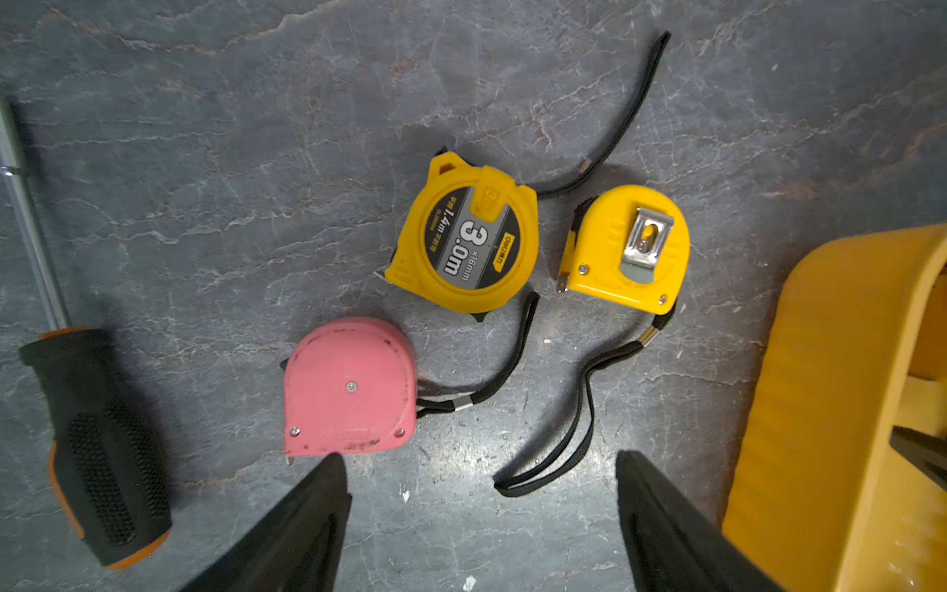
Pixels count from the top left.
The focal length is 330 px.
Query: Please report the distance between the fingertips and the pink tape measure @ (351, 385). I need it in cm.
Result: 7.9 centimeters
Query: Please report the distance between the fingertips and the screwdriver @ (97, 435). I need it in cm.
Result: 16.2 centimeters
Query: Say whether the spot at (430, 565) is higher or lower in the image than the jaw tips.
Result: lower
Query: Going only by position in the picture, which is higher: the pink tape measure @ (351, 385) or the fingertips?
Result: the pink tape measure @ (351, 385)
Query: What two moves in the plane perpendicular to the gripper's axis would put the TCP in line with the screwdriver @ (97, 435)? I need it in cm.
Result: left: 15.7 centimeters / down: 2.4 centimeters
